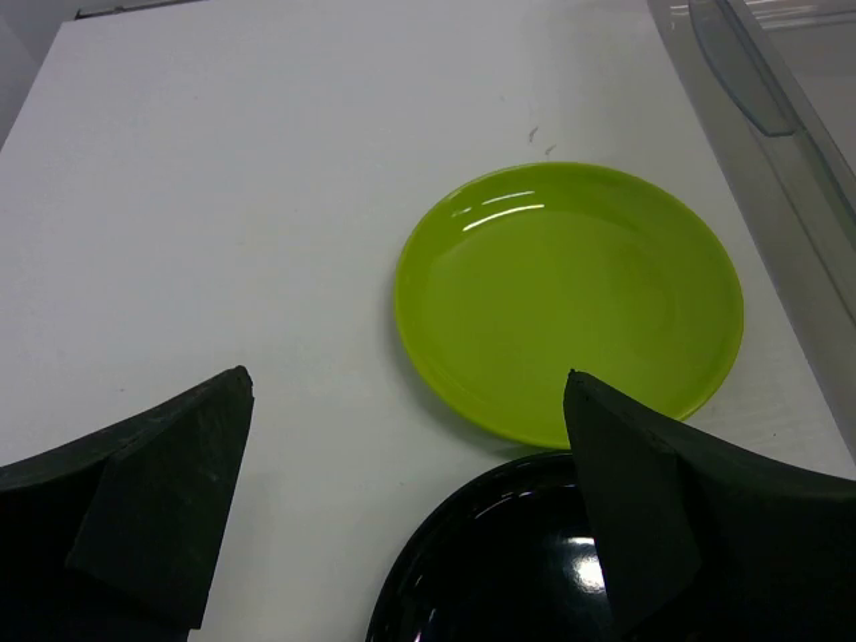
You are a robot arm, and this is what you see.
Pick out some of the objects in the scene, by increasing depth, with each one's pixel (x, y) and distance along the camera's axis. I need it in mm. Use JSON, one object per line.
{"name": "black plate", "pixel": [510, 555], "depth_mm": 188}
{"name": "green plate", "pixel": [518, 278], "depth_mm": 256}

